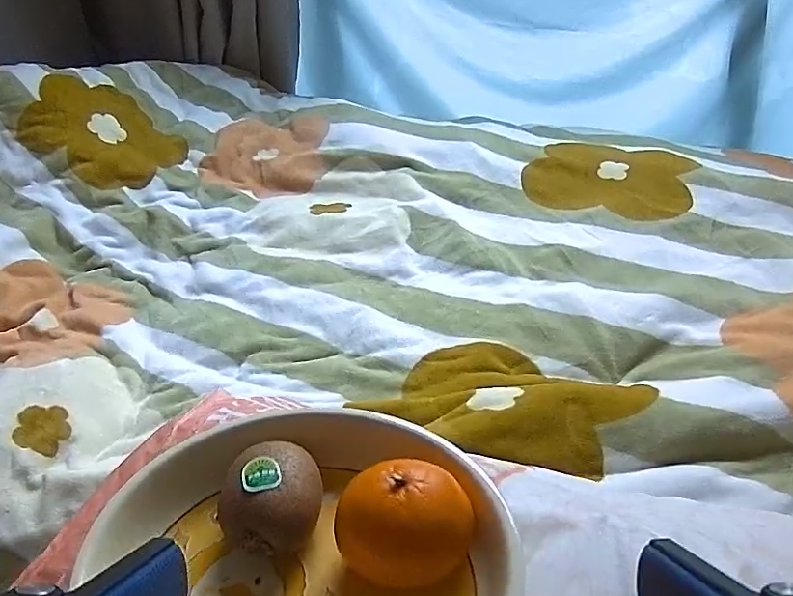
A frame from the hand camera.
<question>Name the side of the brown kiwi where the orange near (405, 522) is, right or left.</question>
<answer>Right</answer>
<question>Packing a shelf left to right in the order shown in the photo, does the brown kiwi go in after or before the orange near (405, 522)?</question>
<answer>Before</answer>
